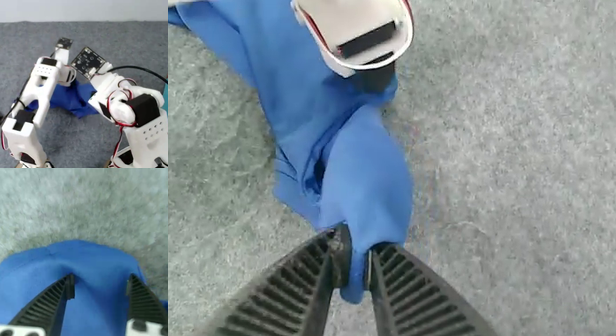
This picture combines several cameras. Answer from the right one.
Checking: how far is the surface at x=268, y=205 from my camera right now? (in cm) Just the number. 30.2
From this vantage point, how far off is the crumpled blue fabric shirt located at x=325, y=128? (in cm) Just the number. 27.8
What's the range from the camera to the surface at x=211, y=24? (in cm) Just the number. 27.7
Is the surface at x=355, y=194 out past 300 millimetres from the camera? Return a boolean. False
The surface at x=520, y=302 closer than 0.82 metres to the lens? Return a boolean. True
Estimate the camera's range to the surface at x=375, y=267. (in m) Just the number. 0.113
